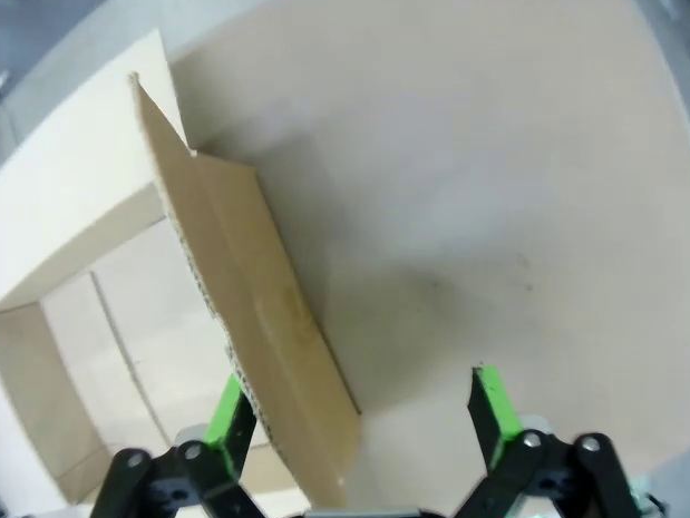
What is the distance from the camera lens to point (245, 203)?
11.26 inches

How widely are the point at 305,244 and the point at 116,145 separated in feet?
0.587

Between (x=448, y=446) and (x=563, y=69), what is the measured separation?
0.357 meters

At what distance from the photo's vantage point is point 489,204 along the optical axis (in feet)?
1.029

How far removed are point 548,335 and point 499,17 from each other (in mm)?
282

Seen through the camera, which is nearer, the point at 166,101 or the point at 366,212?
the point at 166,101

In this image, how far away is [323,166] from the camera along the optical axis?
0.336m

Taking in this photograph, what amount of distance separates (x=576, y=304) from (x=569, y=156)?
12.7 centimetres

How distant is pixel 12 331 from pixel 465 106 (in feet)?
1.814

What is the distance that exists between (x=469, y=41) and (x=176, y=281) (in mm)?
351

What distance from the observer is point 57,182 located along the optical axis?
28.7cm

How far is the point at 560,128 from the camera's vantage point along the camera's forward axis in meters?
0.295

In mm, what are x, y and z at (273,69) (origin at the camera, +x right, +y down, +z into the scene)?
(-64, -171, 333)

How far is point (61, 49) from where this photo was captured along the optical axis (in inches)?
14.91

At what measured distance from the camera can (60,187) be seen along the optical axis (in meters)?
0.286

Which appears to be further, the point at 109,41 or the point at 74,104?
the point at 109,41

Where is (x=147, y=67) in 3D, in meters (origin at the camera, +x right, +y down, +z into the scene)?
(-0.152, -0.149, 0.263)

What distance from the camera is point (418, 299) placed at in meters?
0.334

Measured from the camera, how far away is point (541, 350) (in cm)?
31.8

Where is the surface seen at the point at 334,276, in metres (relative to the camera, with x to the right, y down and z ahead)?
(-0.009, 0.015, 0.345)

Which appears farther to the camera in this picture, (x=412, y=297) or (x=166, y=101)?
(x=412, y=297)
